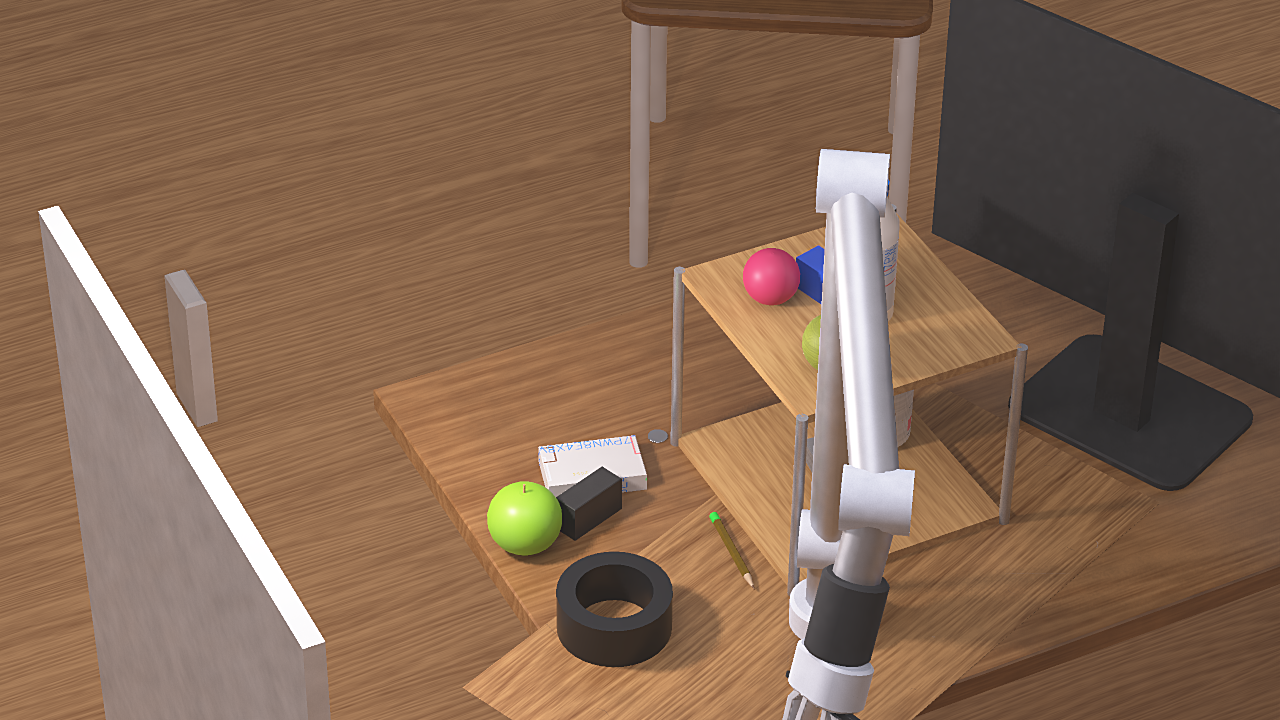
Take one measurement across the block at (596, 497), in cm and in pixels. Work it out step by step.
True size ≈ 7.4 cm
Edge pixels: (562, 521), (621, 481)
Size in the image = √((621 − 562)² + (521 − 481)²) = 71 px
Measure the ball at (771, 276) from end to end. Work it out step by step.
True size ≈ 5.5 cm
Edge pixels: (771, 248), (771, 304)
Size in the image = 304 − 248 = 56 px
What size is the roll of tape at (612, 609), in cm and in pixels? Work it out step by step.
True size ≈ 11.2 cm
Edge pixels: (556, 609), (672, 609)
Size in the image = 672 − 556 = 116 px
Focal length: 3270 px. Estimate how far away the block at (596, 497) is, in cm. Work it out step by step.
Distance from the camera = focal length × true size ÷ size in the image = 3270 × 7.4 ÷ 71 = 340.8 cm
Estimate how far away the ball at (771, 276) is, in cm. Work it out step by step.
Distance from the camera = focal length × true size ÷ size in the image = 3270 × 5.5 ÷ 56 = 321.2 cm
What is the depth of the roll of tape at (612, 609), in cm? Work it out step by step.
Distance from the camera = focal length × true size ÷ size in the image = 3270 × 11.2 ÷ 116 = 315.7 cm
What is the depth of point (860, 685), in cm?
279.0
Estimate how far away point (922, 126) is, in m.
5.17
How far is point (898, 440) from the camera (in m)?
3.38
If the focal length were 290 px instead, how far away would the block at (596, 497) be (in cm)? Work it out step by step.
Distance from the camera = focal length × true size ÷ size in the image = 290 × 7.4 ÷ 71 = 30.2 cm
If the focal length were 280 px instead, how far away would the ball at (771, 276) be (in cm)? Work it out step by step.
Distance from the camera = focal length × true size ÷ size in the image = 280 × 5.5 ÷ 56 = 27.5 cm
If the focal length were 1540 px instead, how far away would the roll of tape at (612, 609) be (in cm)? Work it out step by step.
Distance from the camera = focal length × true size ÷ size in the image = 1540 × 11.2 ÷ 116 = 148.7 cm
